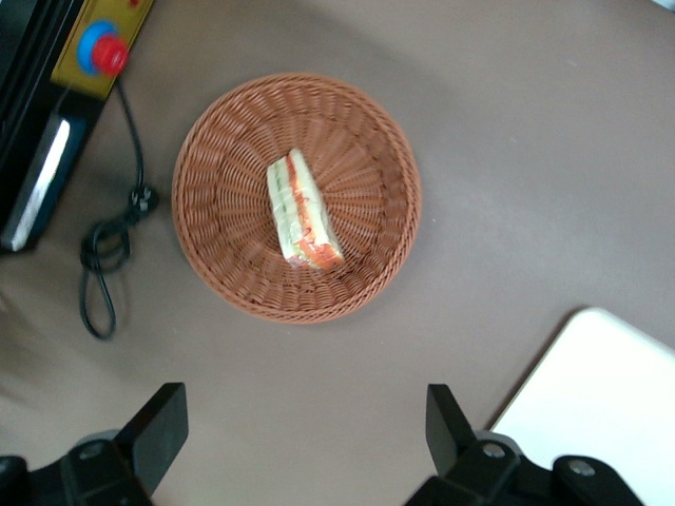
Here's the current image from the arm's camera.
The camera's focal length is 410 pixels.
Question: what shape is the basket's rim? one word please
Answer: round

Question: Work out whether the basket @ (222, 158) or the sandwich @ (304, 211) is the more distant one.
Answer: the basket

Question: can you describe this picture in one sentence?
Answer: a wrapped sandwich sits in a brown wicker basket on a grey surface, with a black and yellow device and its cable at the top left, a white object at the lower right, and black gripper fingers along the bottom edge.

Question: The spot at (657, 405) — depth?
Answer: 56.8 centimeters

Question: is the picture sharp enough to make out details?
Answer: yes, it's a little soft and grainy but the main things are easy to make out.

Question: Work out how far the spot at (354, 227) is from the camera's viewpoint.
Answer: 51.9 centimeters

